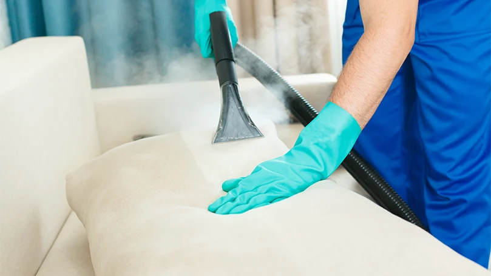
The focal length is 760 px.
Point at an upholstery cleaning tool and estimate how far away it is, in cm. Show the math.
Pixel: (229, 87)
Opposite edges: (216, 11), (237, 139)
Span in pixels = √((237 - 216)² + (139 - 11)²) = 130 px
True span ≈ 25.8 cm
Distance = focal length · true span / span in pixels = 760 · 25.8 / 130 = 150.8 cm
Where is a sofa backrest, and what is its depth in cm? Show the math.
Pixel: (190, 106)
Opposite edges: (98, 117), (332, 88)
Span in pixels = √((332 - 98)² + (117 - 88)²) = 236 px
True span ≈ 58.5 cm
Distance = focal length · true span / span in pixels = 760 · 58.5 / 236 = 188.4 cm
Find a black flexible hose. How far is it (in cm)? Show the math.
Pixel: (306, 117)
Opposite edges: (235, 46), (426, 230)
Span in pixels = √((426 - 235)² + (230 - 46)²) = 265 px
True span ≈ 57.1 cm
Distance = focal length · true span / span in pixels = 760 · 57.1 / 265 = 163.8 cm
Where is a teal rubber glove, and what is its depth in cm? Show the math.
Pixel: (294, 164)
Opposite edges: (218, 213), (356, 122)
Span in pixels = √((356 - 218)² + (213 - 122)²) = 165 px
True span ≈ 28.7 cm
Distance = focal length · true span / span in pixels = 760 · 28.7 / 165 = 132.2 cm
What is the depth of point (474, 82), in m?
1.478
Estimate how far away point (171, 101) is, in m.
1.862
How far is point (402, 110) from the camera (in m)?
1.649
